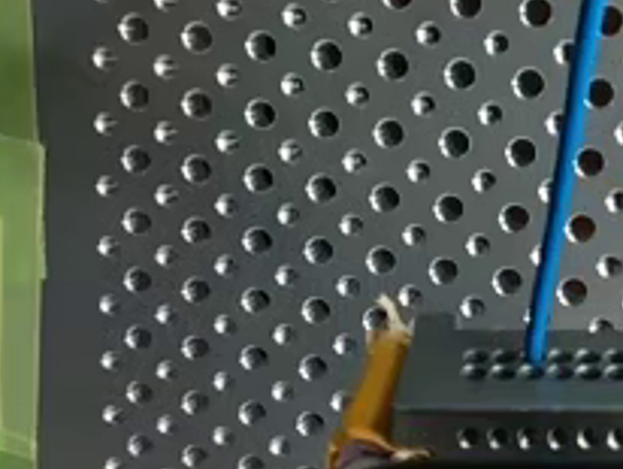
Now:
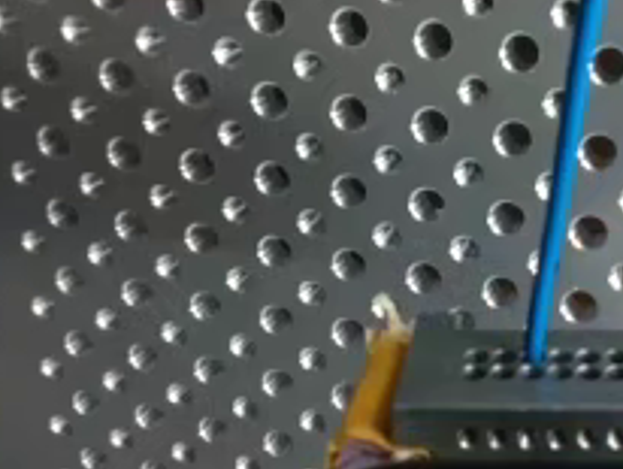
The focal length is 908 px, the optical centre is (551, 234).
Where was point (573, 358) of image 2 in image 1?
on the gripper
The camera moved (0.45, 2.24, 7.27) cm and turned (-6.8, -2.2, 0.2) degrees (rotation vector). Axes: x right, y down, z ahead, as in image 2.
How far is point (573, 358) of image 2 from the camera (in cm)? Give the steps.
Same point in image 1: it moves with the camera, so can't triangulate
Depth ≈ 11.0 cm
